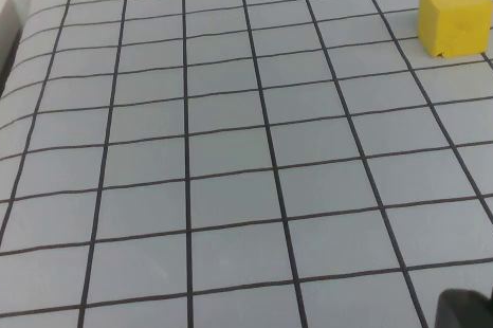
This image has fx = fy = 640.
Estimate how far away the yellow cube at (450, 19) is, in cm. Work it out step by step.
Physical size ≈ 4.8 cm
Edge pixels: (418, 19), (491, 19)
Size in the image = 491 - 418 = 73 px
Depth = focal length * physical size / size in the image = 640 * 4.8 / 73 = 42.1 cm
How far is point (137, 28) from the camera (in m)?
0.526
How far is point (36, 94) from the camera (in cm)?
46.0
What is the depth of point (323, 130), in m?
0.396
